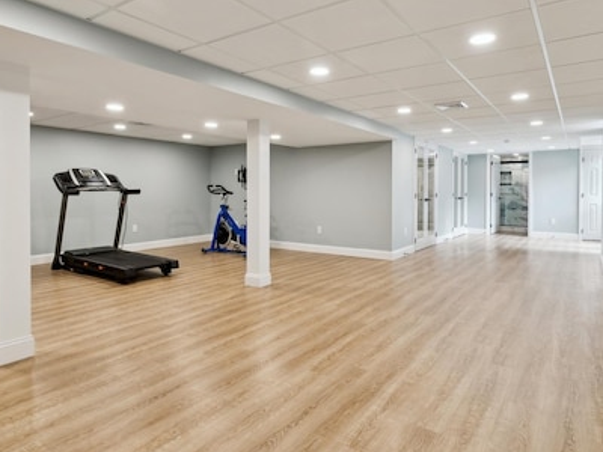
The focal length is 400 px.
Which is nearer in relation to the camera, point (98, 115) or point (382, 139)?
point (98, 115)

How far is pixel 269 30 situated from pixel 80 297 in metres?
3.75

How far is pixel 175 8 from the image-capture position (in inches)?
95.3

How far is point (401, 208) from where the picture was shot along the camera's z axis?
768 centimetres

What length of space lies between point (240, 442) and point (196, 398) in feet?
1.75

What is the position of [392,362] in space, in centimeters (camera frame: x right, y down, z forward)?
(66, 97, 296)

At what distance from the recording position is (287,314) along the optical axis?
4.11m

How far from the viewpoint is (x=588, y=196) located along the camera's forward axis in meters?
9.38

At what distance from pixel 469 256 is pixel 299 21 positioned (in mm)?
6262

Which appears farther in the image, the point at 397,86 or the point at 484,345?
the point at 397,86

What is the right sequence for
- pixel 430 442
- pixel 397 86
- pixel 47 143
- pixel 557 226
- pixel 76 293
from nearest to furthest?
pixel 430 442 → pixel 397 86 → pixel 76 293 → pixel 47 143 → pixel 557 226

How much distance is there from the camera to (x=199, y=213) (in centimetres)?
967

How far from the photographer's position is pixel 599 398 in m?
2.42

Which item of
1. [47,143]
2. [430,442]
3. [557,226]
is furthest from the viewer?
[557,226]

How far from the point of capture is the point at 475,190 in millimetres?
11940

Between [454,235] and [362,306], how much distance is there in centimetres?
728

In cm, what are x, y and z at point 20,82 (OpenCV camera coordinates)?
(-200, -104, 288)

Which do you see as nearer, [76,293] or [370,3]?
[370,3]

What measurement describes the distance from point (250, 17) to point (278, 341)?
2441mm

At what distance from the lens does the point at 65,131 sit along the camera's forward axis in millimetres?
7180

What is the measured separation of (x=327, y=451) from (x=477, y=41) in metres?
2.82

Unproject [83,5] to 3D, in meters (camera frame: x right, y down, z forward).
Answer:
(-1.32, -1.35, 2.41)

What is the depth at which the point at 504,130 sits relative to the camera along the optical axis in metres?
6.97
